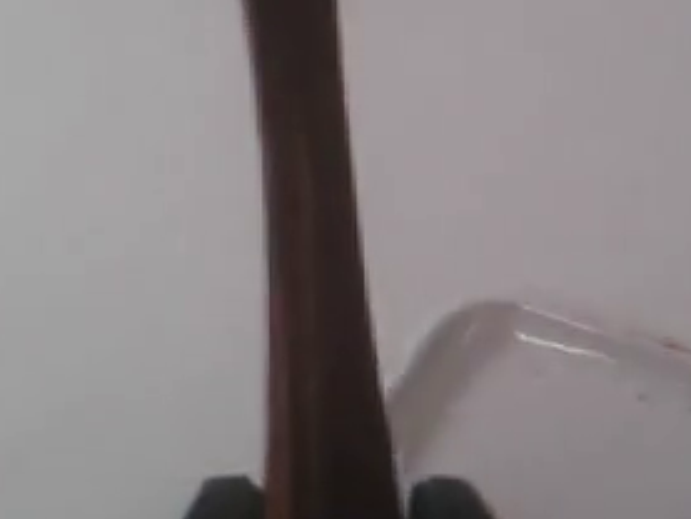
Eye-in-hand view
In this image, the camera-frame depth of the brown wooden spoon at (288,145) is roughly 4 inches.
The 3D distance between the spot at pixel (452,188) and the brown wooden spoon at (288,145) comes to 17 inches.
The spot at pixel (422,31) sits 23 inches from the camera.
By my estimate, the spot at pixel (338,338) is 4 inches from the camera.
